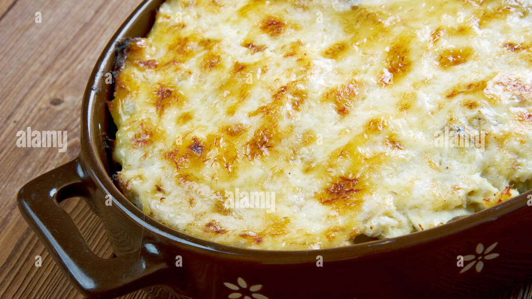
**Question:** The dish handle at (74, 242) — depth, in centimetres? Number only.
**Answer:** 43.1

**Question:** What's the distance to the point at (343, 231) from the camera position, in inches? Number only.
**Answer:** 16.3

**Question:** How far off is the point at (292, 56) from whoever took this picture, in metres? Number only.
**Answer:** 0.488

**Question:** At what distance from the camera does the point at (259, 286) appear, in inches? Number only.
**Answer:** 16.2

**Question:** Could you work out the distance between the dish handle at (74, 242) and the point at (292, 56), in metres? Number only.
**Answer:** 0.151

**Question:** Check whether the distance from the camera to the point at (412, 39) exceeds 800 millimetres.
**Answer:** No.

